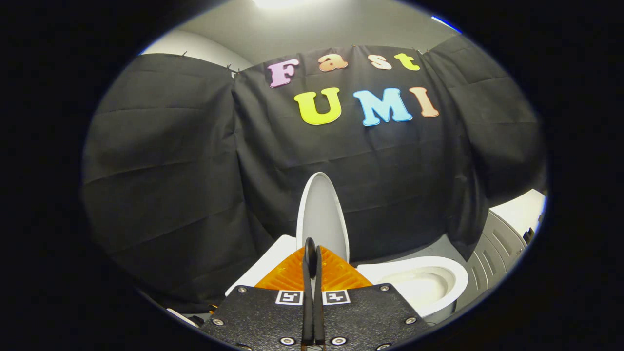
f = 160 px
Is the tank at [266, 263] less than 22 centimeters away from where the picture was taken?

no

The surface at [377, 184] is how far from the camera (cm)?

94.4 centimeters

How far is the surface at [293, 106] from me, looking through this camera (cm)?

96.9 centimeters

Give the depth of the surface at [288, 155] relative to the camera. Use cm.

100.2 centimeters

For this image, determine the depth of the surface at [269, 258]. Use cm.

38.2 centimeters

